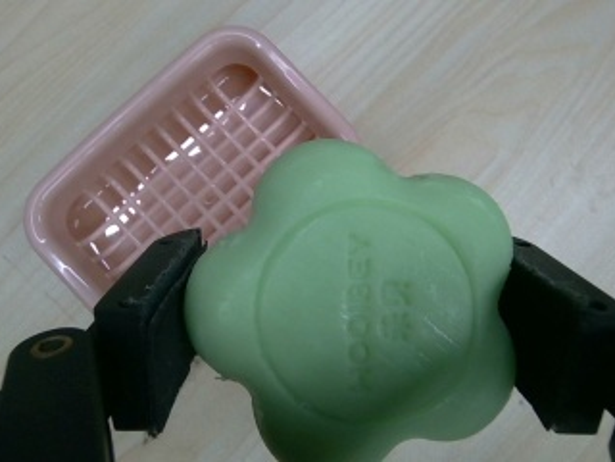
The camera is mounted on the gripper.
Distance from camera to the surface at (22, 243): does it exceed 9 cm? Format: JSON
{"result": true}
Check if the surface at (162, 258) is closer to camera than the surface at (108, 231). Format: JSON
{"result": true}
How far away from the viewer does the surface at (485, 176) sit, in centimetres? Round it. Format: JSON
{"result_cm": 20}
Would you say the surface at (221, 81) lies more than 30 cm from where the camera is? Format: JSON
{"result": false}
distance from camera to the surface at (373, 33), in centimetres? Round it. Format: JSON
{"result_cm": 20}
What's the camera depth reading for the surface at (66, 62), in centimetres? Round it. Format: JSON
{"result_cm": 19}
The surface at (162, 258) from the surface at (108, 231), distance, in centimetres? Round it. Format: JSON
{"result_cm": 11}
